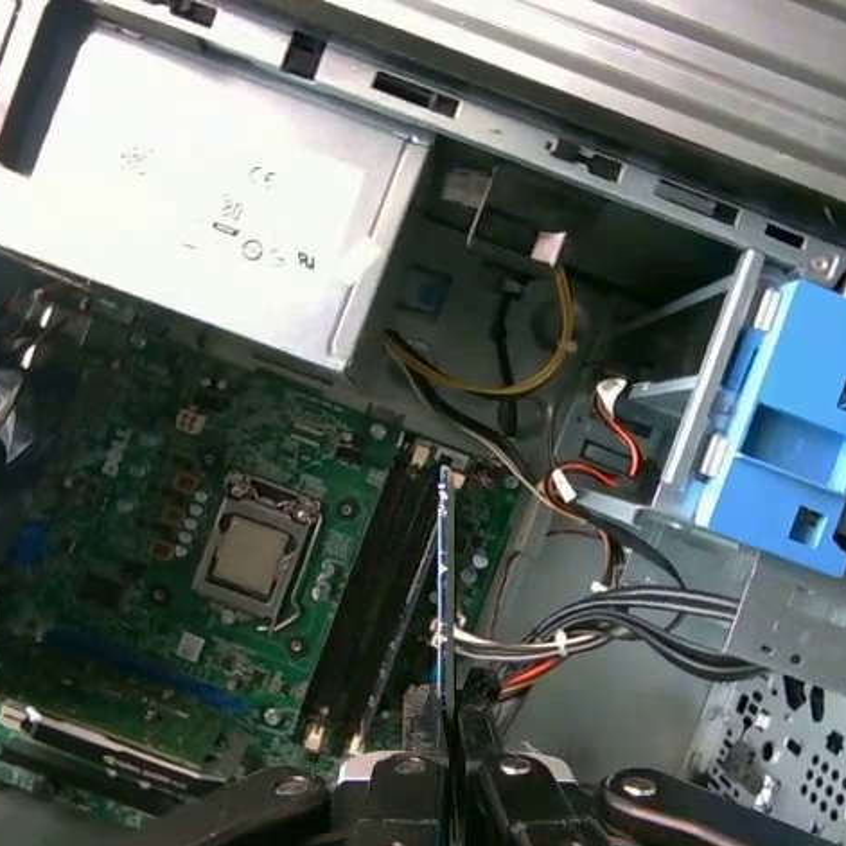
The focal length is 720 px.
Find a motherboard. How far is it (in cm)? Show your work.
Location: (209, 615)
Edge pixels: (101, 812), (297, 382)
Span in pixels = √((297 - 101)² + (812 - 382)²) = 473 px
Actual span ≈ 24.3 cm
Distance from the camera = focal length × actual span / span in pixels = 720 × 24.3 / 473 = 37.0 cm
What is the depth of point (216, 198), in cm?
22.3
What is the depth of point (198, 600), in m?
0.365
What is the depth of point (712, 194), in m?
0.216
